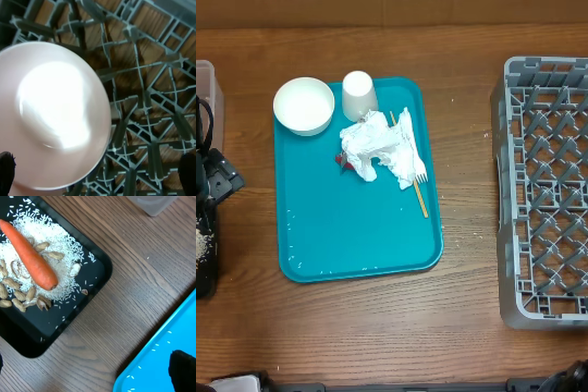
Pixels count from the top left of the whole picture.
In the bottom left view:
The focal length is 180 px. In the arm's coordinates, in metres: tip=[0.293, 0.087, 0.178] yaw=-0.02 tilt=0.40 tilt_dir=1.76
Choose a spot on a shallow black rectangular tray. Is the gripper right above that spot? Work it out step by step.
Shallow black rectangular tray: at (64, 326)
Where the gripper would land: (95, 309)
Error right in the picture ≈ -0.048 m
Error up in the picture ≈ -0.028 m
Picture right, in the arm's axes = (cos(yaw), sin(yaw)) = (cos(-0.02), sin(-0.02)) = (1.000, -0.020)
Picture up, in the arm's axes = (-sin(yaw), cos(yaw)) = (0.020, 1.000)
Move = error right × picture right + error up × picture up = -0.048 × (1.000, -0.020) + (-0.028) × (0.020, 1.000) = (-0.049, -0.027) m
Target = tip + move = (0.293, 0.087) + (-0.049, -0.027) = (0.244, 0.060) m
Distance to move = √((-0.049)² + (-0.027)²) = 0.056 m
Lined up (within 0.02 m)? 0.056 ≥ 0.02, so no
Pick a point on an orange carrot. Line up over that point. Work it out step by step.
Orange carrot: at (29, 253)
Where the gripper would land: (95, 309)
Error right in the picture ≈ -0.092 m
Error up in the picture ≈ 0.080 m
Picture right, in the arm's axes = (cos(yaw), sin(yaw)) = (cos(-0.02), sin(-0.02)) = (1.000, -0.020)
Picture up, in the arm's axes = (-sin(yaw), cos(yaw)) = (0.020, 1.000)
Move = error right × picture right + error up × picture up = -0.092 × (1.000, -0.020) + 0.080 × (0.020, 1.000) = (-0.090, 0.082) m
Target = tip + move = (0.293, 0.087) + (-0.090, 0.082) = (0.203, 0.169) m
Distance to move = √((-0.090)² + 0.082²) = 0.122 m
Lined up before moving (within 0.02 m)? 0.122 ≥ 0.02, so no
